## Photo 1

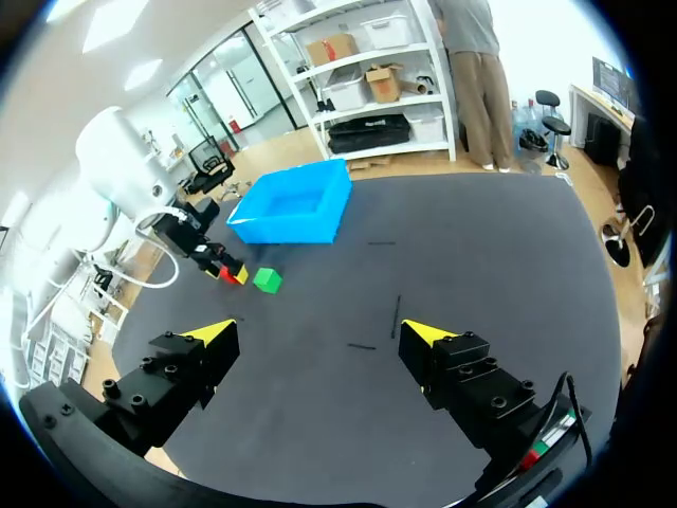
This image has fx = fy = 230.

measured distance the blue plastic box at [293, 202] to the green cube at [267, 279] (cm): 23
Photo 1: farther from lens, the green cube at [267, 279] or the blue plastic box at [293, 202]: blue plastic box
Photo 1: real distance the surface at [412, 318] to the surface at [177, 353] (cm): 25
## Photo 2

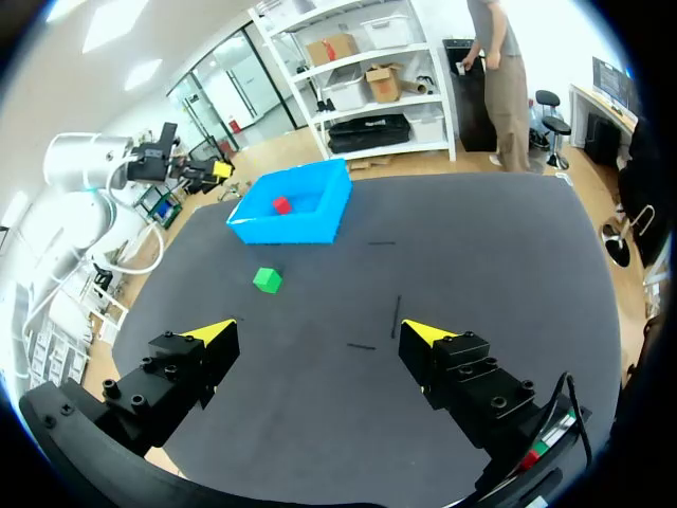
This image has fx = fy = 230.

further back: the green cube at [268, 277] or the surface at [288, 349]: green cube at [268, 277]
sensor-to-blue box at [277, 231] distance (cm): 40
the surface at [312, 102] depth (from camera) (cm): 287
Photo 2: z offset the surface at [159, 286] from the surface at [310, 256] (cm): 15
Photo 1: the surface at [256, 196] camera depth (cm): 50
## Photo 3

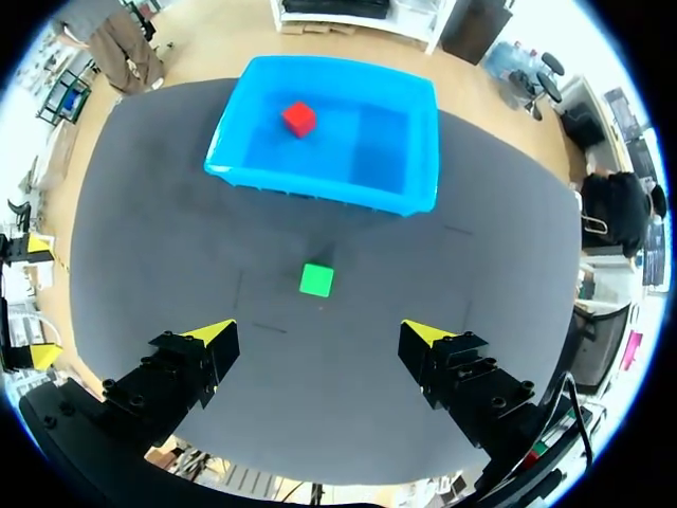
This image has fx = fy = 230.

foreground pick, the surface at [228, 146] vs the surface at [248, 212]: surface at [228, 146]
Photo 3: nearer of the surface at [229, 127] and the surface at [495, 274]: surface at [229, 127]
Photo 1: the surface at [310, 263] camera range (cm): 38
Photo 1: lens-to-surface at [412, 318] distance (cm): 25
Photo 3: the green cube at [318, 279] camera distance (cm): 22
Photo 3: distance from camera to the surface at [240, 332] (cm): 25
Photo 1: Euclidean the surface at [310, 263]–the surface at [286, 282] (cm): 5
